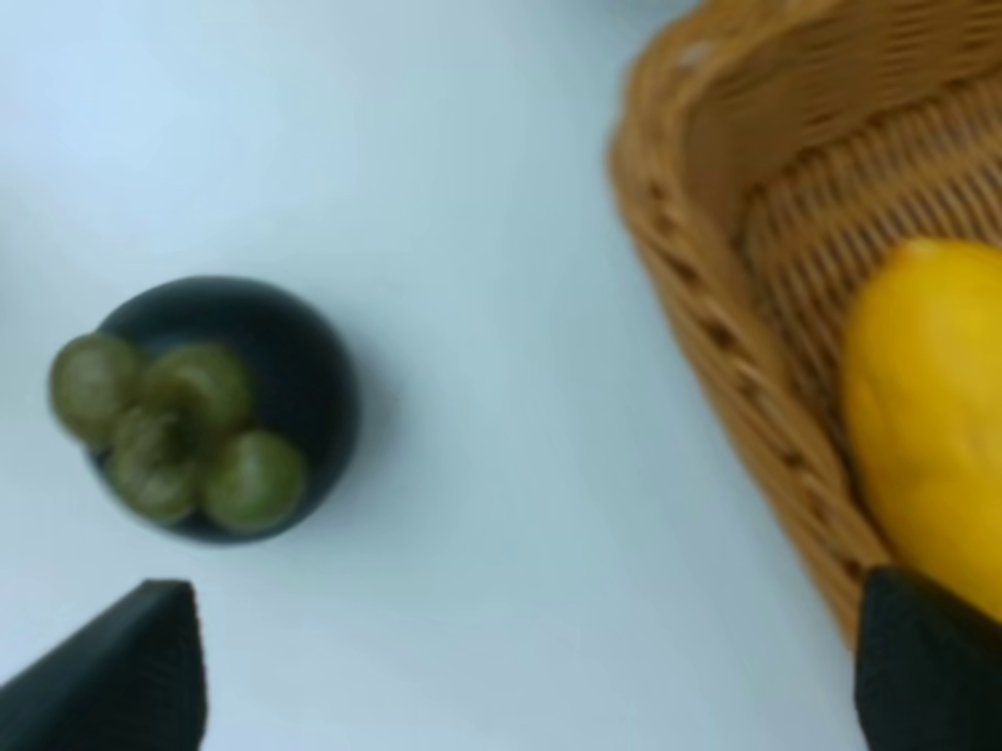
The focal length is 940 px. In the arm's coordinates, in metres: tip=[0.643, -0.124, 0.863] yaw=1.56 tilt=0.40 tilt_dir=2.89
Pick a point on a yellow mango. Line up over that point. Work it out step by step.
Yellow mango: at (932, 424)
Where the gripper would land: (466, 491)
Error right in the picture ≈ 0.102 m
Error up in the picture ≈ 0.020 m
Picture right, in the arm's axes = (cos(yaw), sin(yaw)) = (cos(1.56), sin(1.56)) = (0.011, 1.000)
Picture up, in the arm's axes = (-sin(yaw), cos(yaw)) = (-1.000, 0.011)
Move = error right × picture right + error up × picture up = 0.102 × (0.011, 1.000) + 0.020 × (-1.000, 0.011) = (-0.019, 0.102) m
New position = tip + move = (0.643, -0.124) + (-0.019, 0.102) = (0.624, -0.022) m
Distance to move = √((-0.019)² + 0.102²) = 0.104 m
Lined up already (within 0.02 m)? 0.104 ≥ 0.02, so no
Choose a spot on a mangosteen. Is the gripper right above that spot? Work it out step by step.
Mangosteen: at (196, 407)
Where the gripper would land: (466, 491)
Error right in the picture ≈ -0.060 m
Error up in the picture ≈ 0.025 m
Picture right, in the arm's axes = (cos(yaw), sin(yaw)) = (cos(1.56), sin(1.56)) = (0.011, 1.000)
Picture up, in the arm's axes = (-sin(yaw), cos(yaw)) = (-1.000, 0.011)
Move = error right × picture right + error up × picture up = -0.060 × (0.011, 1.000) + 0.025 × (-1.000, 0.011) = (-0.026, -0.060) m
New position = tip + move = (0.643, -0.124) + (-0.026, -0.060) = (0.617, -0.184) m
Distance to move = √((-0.026)² + (-0.060)²) = 0.065 m
Lined up (within 0.02 m)? 0.065 ≥ 0.02, so no
